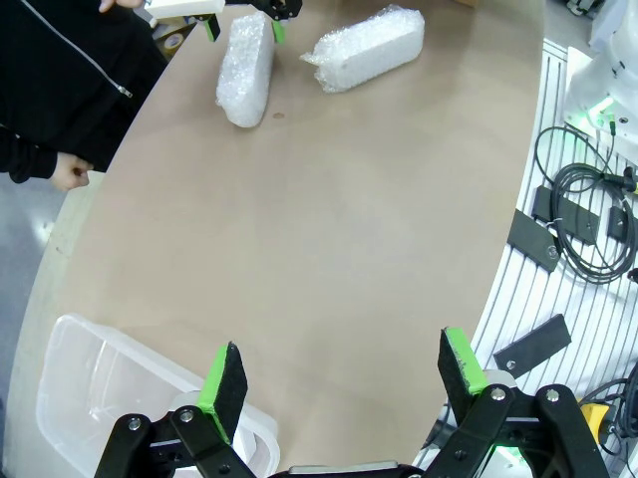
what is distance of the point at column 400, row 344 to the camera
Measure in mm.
429

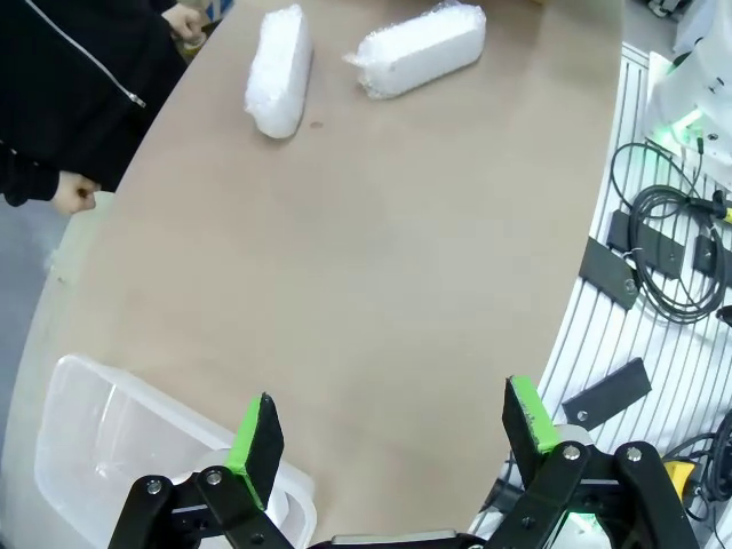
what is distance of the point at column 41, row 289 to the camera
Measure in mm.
1471

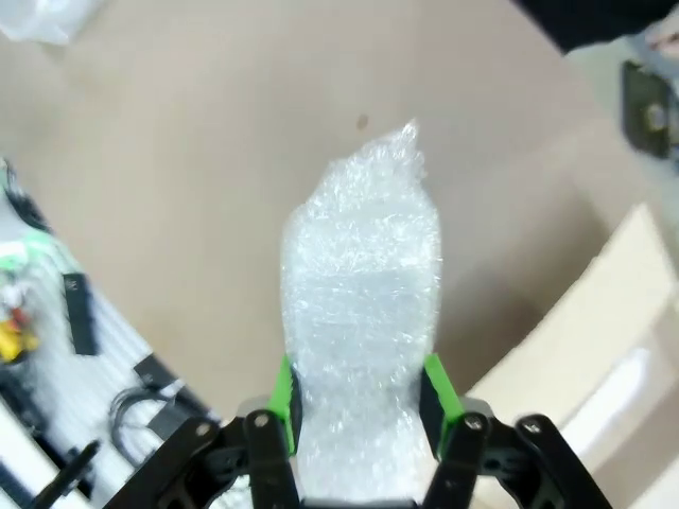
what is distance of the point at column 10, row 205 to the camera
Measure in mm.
509

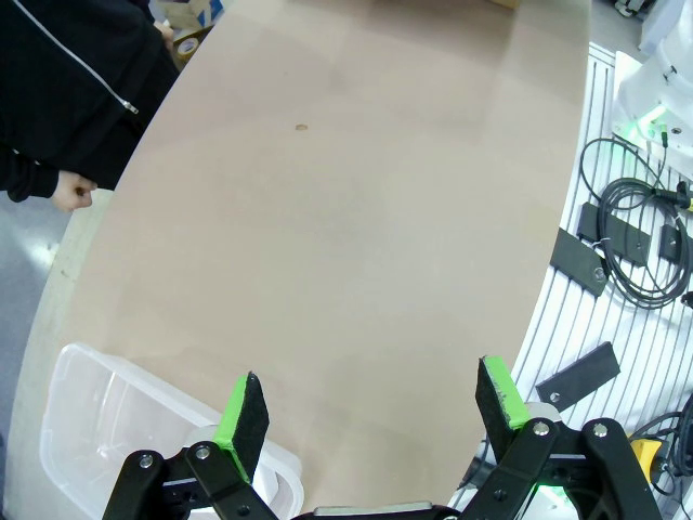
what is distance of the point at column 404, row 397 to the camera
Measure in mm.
428

